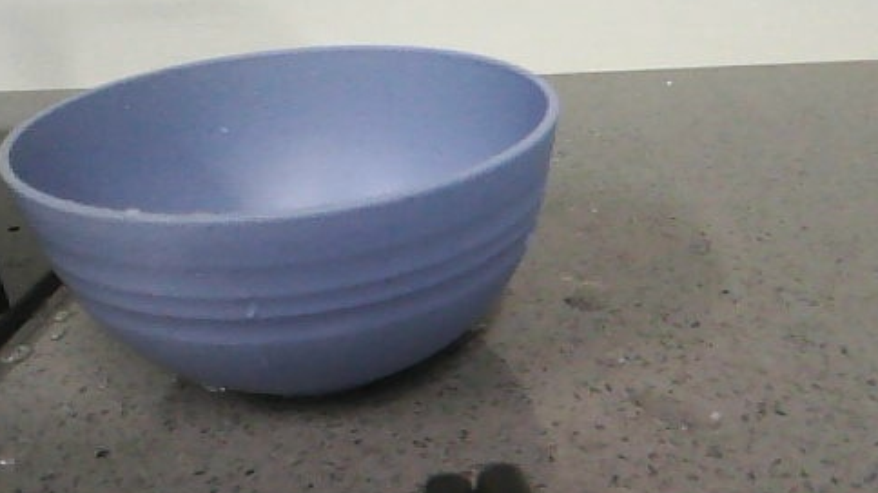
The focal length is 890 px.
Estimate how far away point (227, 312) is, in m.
0.199
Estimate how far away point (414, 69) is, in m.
0.305
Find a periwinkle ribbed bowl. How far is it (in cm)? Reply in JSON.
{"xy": [287, 222], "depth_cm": 18.3}
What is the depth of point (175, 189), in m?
0.302
